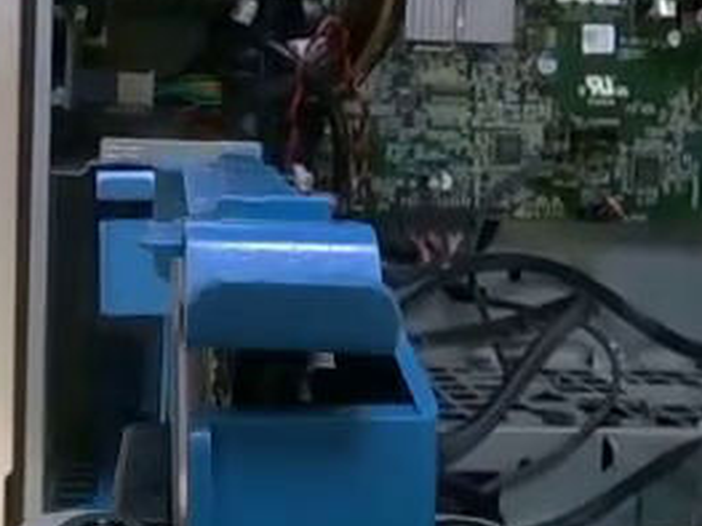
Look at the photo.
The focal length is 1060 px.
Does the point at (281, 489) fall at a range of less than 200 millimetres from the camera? Yes
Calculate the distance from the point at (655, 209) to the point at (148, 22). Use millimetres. 220 millimetres
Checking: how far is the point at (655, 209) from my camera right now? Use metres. 0.460 metres
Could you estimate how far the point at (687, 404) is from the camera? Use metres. 0.414 metres
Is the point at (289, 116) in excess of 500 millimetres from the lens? No
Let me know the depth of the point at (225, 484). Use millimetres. 105 millimetres
